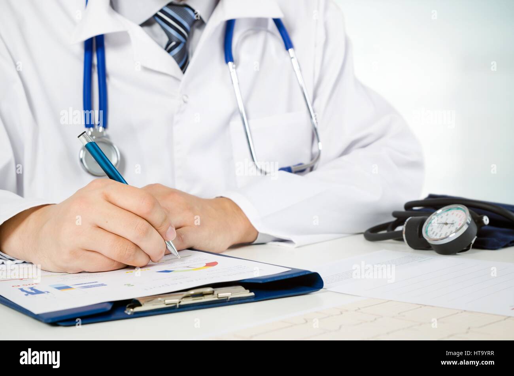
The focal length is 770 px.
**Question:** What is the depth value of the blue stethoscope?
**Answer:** 36 in, roughly.

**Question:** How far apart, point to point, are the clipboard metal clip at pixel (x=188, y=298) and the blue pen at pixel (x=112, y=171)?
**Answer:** Roughly 7 in in a straight line.

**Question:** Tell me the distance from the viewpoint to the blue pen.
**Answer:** Depth: 28 in.

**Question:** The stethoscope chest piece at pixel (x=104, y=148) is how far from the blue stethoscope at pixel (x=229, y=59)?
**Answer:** Around 7 in.

